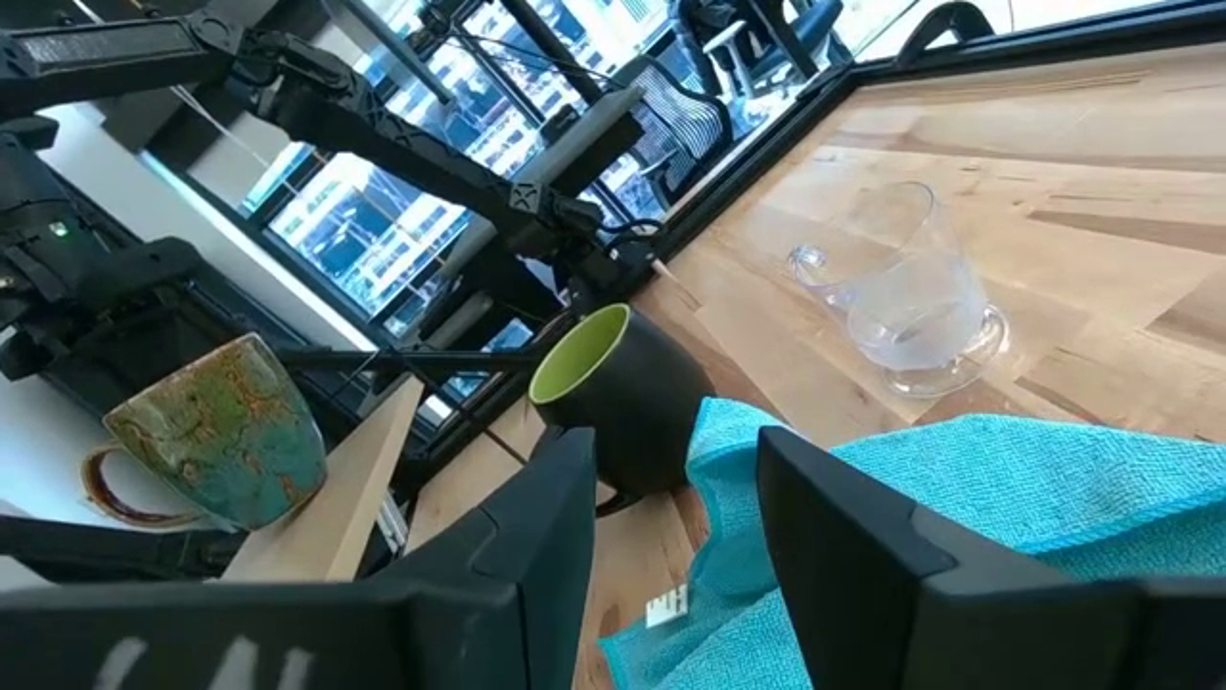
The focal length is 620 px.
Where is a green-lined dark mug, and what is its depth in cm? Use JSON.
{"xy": [619, 384], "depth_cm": 36.0}
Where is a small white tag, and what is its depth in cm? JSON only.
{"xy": [671, 604], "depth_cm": 31.9}
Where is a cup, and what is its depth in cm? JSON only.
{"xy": [215, 428], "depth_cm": 38.0}
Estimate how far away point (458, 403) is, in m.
0.864
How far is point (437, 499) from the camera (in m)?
0.733
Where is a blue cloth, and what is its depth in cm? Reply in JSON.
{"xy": [1096, 497], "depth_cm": 19.7}
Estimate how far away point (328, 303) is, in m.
3.580
